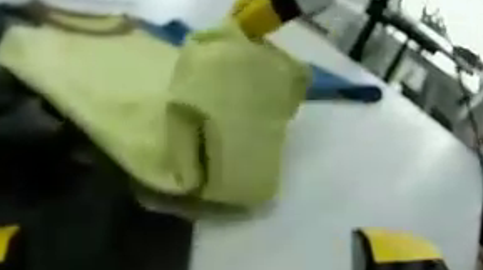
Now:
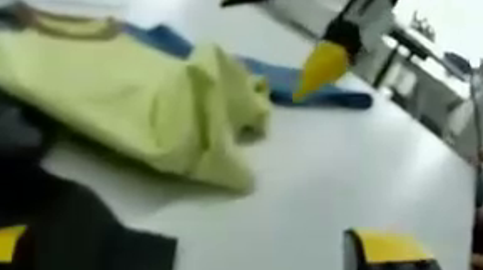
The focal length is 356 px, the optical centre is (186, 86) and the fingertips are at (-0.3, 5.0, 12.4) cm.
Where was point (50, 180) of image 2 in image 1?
[71, 165]
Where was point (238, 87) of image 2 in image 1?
[250, 80]
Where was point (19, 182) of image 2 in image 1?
[41, 167]
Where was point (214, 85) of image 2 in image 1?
[226, 78]
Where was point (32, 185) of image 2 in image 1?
[53, 170]
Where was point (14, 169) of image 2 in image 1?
[36, 155]
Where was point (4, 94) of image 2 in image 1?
[23, 85]
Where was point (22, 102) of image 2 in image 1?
[41, 93]
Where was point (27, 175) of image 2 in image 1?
[49, 160]
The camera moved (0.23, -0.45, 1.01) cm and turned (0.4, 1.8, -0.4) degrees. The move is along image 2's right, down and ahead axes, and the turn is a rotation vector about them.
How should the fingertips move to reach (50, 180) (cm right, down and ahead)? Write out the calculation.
Same point in image 1: (71, 165)
Lens distortion: too large to triangulate
Depth by eye ≈ 18.2 cm
Right of the camera ≈ -7.5 cm
Down from the camera ≈ 5.2 cm
From the fingertips = (right, down, depth) - fingertips = (-7.5, 5.2, 18.2) - (-0.3, 5.0, 12.4) = (-7.2, 0.2, 5.8) cm
Between the fingers? no
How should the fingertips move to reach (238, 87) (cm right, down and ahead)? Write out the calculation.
Same point in image 1: (250, 80)
Lens distortion: small
With the camera's turn undone = (250, 80) rotated by (-0.4, -1.8, 0.4) degrees = (239, 83)
Shift in y = 83 - 87 = -4 px, too small to triangulate
Depth by eye ≈ 29.9 cm
Right of the camera = (x - centre x) × depth / focal length = (238 - 186) × 29.9 / 356 = 4.4 cm
Down from the camera = (y - centre y) × depth / focal length = (87 - 86) × 29.9 / 356 = 0.1 cm
From the fingertips = (right, down, depth) - fingertips = (4.4, 0.1, 29.9) - (-0.3, 5.0, 12.4) = (4.7, -4.9, 17.5) cm
Between the fingers? no
